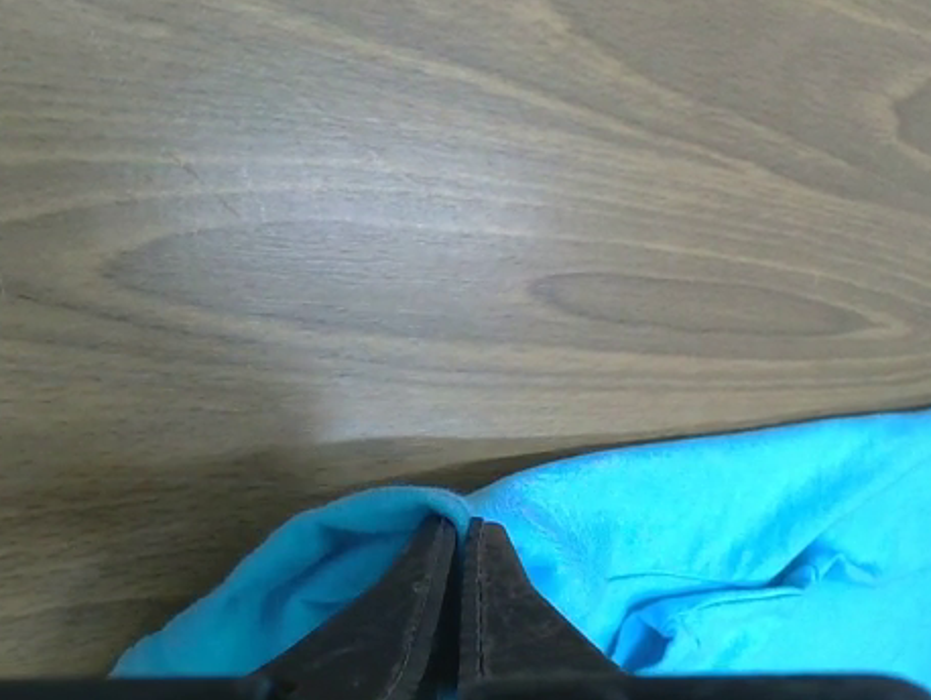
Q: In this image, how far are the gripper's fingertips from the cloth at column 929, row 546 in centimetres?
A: About 28.8 centimeters.
